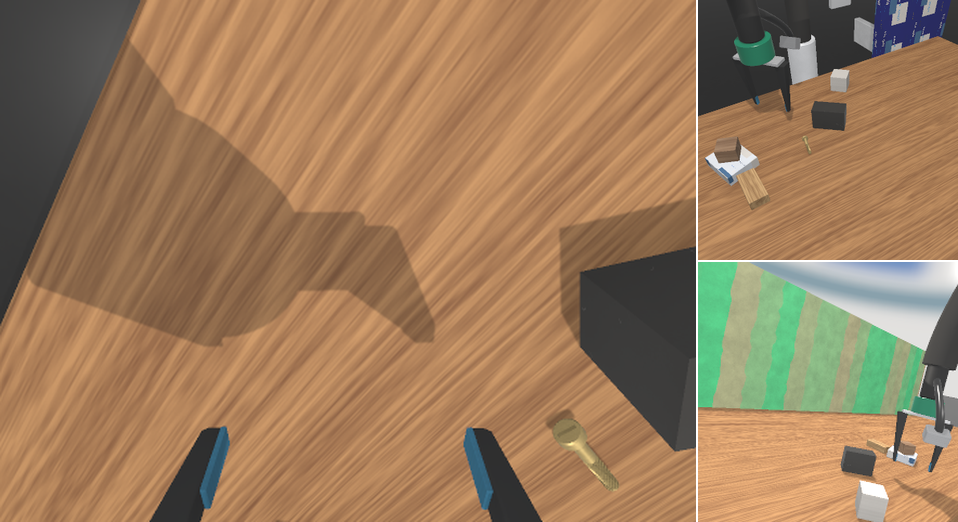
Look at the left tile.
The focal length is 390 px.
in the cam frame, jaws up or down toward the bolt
down
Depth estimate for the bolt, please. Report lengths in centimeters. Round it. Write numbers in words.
fifteen centimetres
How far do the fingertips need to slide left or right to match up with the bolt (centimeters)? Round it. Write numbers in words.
nine centimetres to the right
